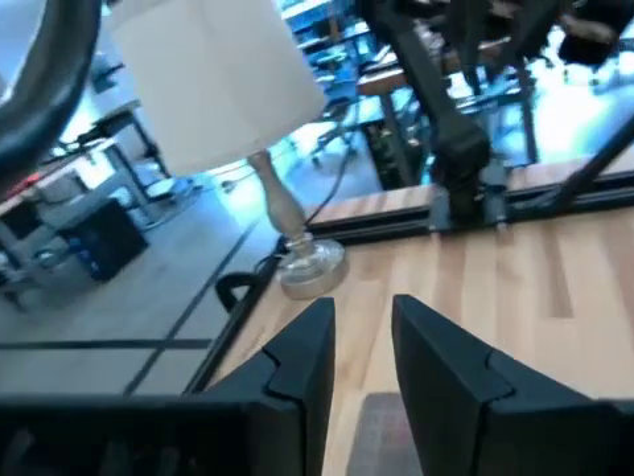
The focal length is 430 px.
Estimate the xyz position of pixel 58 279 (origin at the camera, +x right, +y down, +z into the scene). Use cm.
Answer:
(-214.2, 34.6, 357.2)

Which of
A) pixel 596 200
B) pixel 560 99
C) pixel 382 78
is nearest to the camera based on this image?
pixel 596 200

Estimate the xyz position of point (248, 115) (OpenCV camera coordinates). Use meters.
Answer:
(-0.083, -0.149, 0.527)

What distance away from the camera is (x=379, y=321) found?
2.010ft

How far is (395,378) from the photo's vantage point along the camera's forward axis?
1.704 ft

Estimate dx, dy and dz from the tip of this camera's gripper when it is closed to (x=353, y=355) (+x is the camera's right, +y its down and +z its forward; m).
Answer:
(0.037, 0.138, 0.468)

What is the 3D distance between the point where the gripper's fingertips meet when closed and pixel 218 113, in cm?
47.3

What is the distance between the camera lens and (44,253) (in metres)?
3.32

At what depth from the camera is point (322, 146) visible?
3.94m

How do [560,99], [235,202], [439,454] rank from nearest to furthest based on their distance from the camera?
1. [439,454]
2. [560,99]
3. [235,202]

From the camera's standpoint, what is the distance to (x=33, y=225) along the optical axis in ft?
10.66

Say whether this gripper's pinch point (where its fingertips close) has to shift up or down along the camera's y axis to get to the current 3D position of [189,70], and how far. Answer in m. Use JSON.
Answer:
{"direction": "up", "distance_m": 0.220}

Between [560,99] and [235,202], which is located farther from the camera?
[235,202]

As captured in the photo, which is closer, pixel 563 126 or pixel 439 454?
pixel 439 454

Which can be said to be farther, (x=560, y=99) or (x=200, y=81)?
(x=560, y=99)

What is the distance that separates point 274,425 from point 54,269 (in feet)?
13.41

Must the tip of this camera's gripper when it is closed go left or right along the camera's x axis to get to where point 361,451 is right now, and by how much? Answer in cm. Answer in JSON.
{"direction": "right", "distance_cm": 3.5}

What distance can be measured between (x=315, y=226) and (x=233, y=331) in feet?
0.94

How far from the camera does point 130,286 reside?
310.3 cm

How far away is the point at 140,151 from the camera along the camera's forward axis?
424.0 centimetres

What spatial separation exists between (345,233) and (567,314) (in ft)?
1.37

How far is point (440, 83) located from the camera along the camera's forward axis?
2.095 ft

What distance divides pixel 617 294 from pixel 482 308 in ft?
0.51

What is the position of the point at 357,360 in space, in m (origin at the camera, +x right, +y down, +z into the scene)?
(0.054, 0.163, 0.568)

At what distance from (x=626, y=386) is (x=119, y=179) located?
4.05 meters

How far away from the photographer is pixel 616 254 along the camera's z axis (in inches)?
21.69

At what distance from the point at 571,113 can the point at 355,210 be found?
264.7cm
